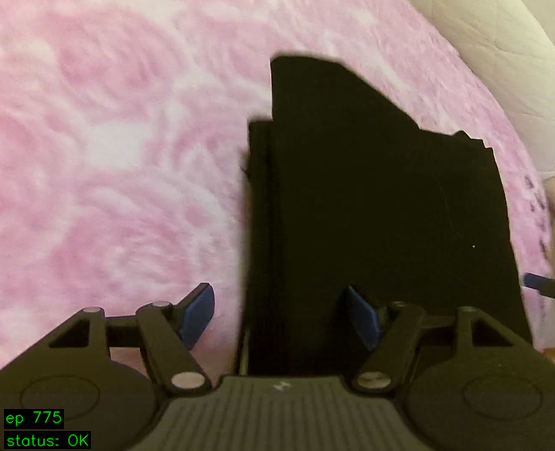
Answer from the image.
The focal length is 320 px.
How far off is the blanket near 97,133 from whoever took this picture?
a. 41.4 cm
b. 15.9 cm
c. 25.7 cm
b

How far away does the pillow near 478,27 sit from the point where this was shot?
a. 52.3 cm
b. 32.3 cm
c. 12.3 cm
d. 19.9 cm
a

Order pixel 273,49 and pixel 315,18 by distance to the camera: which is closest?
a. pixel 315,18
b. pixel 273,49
b

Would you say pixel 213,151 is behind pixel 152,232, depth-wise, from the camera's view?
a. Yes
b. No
a

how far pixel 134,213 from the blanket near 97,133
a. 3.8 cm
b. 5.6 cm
b

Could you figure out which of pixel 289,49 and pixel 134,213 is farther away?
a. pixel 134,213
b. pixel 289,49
b

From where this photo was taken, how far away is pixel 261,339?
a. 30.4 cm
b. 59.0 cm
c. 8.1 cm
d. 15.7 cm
d

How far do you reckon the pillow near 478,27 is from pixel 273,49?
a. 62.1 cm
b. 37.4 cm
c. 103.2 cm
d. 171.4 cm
a

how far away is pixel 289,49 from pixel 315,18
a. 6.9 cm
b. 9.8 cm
b

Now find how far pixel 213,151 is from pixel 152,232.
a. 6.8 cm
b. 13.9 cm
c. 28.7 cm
a

